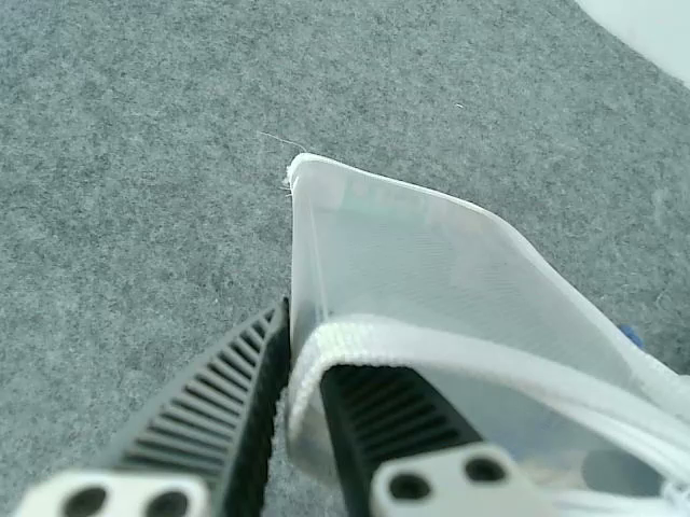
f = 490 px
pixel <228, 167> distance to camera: 0.29 m.
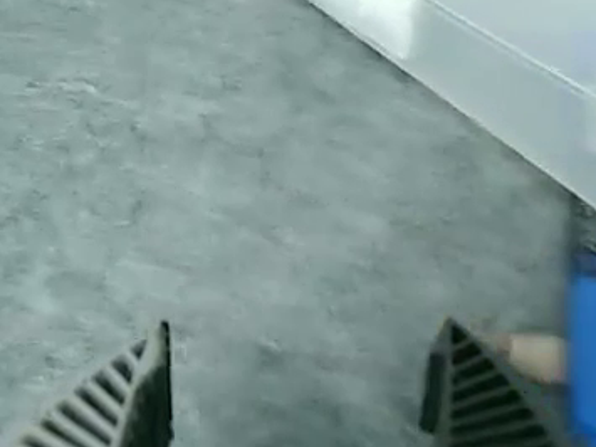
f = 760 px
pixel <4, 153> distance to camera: 0.22 m.
